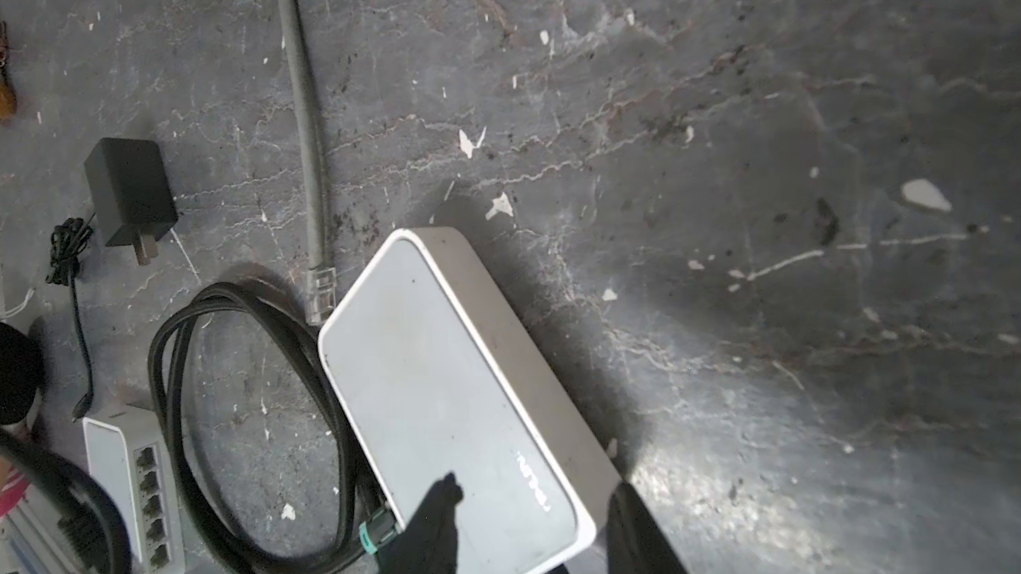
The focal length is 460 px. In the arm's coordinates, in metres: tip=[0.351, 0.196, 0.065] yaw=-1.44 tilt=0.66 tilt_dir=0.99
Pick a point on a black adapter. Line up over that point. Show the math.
Black adapter: at (124, 165)
Going straight down, the gripper lands at: (618, 407)
Gap right in the picture: about -0.280 m
Gap up in the picture: about 0.082 m
Picture right, in the arm's axes = (cos(yaw), sin(yaw)) = (cos(-1.44), sin(-1.44)) = (0.130, -0.991)
Picture up, in the arm's axes = (-sin(yaw), cos(yaw)) = (0.991, 0.130)
Move = gap right * picture right + gap up * picture up = -0.280 * (0.130, -0.991) + 0.082 * (0.991, 0.130) = (0.045, 0.288) m
New position = tip + move = (0.351, 0.196) + (0.045, 0.288) = (0.396, 0.484) m
Length of the move = sqrt(0.045^2 + 0.288^2) = 0.291 m
Already lined up (within 0.02 m)? 0.291 >= 0.02, so no
